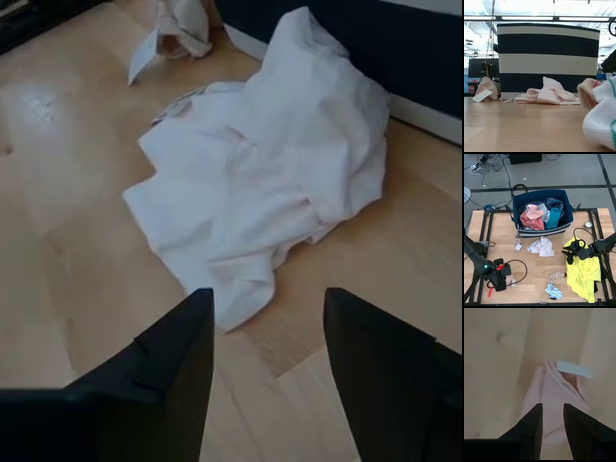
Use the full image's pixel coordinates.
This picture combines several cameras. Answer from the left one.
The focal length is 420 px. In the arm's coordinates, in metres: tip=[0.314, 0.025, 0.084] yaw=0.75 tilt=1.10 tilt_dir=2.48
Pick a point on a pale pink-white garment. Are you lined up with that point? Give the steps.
Pale pink-white garment: pixel (258, 181)
Spot straight below the gripper: (316, 412)
Gap right in the picture ≈ -0.011 m
Gap up in the picture ≈ 0.104 m
Picture right, in the arm's axes = (cos(yaw), sin(yaw)) = (cos(0.75), sin(0.75)) = (0.732, 0.682)
Picture up, in the arm's axes = (-sin(yaw), cos(yaw)) = (-0.682, 0.732)
Move = gap right · picture right + gap up · picture up = -0.011 · (0.732, 0.682) + 0.104 · (-0.682, 0.732) = (-0.079, 0.069) m
New position = tip + move = (0.314, 0.025) + (-0.079, 0.069) = (0.235, 0.094) m
Length of the move = √((-0.079)² + 0.069²) = 0.105 m
Lined up (within 0.02 m)? 0.105 ≥ 0.02, so no
